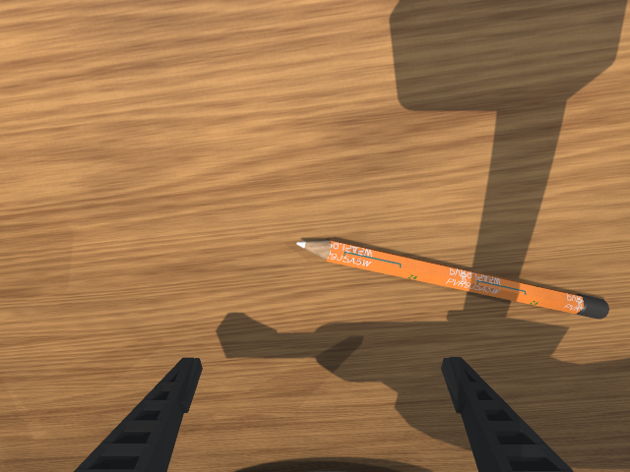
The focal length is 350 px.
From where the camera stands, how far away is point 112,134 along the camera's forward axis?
4.42 inches

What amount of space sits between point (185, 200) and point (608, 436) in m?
0.358

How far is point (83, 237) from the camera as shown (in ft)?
0.460

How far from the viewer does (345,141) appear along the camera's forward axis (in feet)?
0.374

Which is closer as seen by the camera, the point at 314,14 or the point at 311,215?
the point at 314,14

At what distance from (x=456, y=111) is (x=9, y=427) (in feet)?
1.170

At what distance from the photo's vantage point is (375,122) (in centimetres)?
11.0

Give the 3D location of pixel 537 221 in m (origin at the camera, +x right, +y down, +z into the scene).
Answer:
(0.086, -0.006, 0.136)

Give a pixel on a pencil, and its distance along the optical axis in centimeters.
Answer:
(455, 277), 14.5 centimeters

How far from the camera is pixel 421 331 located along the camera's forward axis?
18.3cm

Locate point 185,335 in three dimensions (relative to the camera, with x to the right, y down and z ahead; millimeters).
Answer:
(-68, 53, 185)

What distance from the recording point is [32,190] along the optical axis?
0.126 m

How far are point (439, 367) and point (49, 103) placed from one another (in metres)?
0.218

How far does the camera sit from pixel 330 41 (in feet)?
0.313

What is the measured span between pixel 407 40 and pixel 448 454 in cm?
32.9

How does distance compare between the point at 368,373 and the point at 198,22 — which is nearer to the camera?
the point at 198,22

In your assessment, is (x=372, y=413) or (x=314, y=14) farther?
(x=372, y=413)

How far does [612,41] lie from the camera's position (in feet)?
0.314
